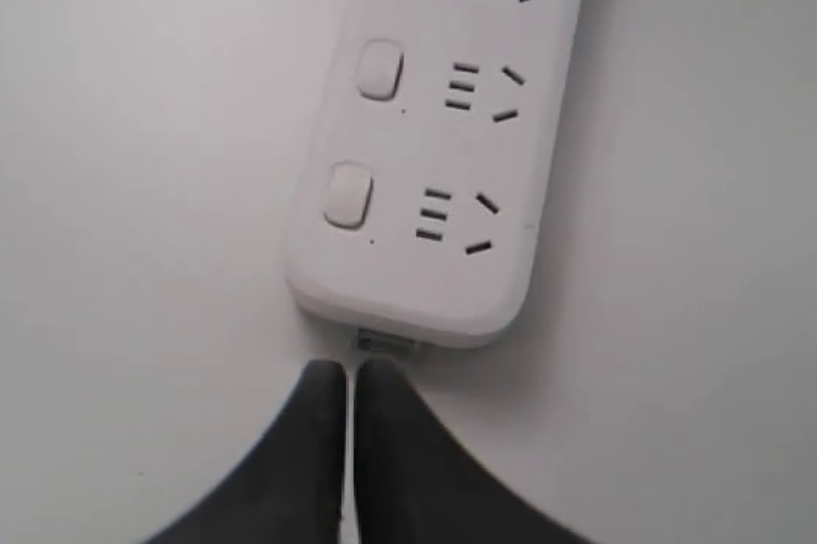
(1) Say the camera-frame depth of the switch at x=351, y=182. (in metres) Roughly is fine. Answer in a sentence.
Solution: In camera coordinates, the switch at x=351, y=182 has a depth of 0.21 metres.
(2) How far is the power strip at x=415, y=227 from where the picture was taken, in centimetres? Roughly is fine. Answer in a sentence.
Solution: The distance between the lens and the power strip at x=415, y=227 is 21 centimetres.
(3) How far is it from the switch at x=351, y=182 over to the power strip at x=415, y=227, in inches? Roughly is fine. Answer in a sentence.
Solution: Measured point to point, the switch at x=351, y=182 and the power strip at x=415, y=227 are 1 inch apart.
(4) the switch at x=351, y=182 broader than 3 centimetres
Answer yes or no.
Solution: no
